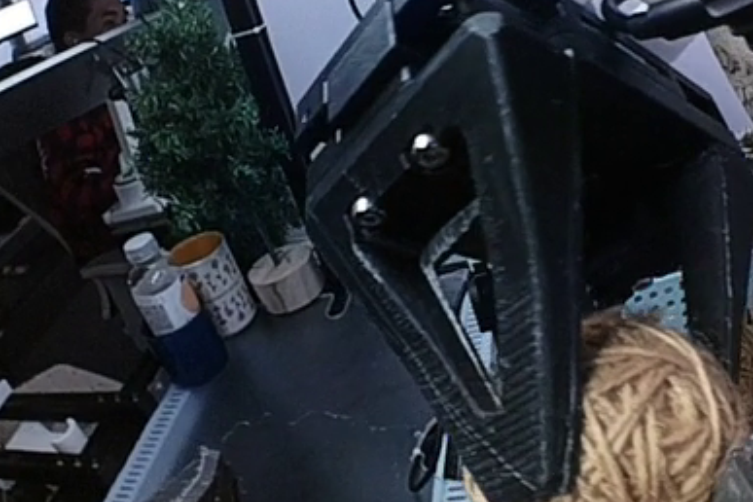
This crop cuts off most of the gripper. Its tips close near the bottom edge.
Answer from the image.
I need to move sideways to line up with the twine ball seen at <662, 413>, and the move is 3 centimetres to the right.
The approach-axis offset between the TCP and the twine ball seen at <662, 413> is 1 centimetre.
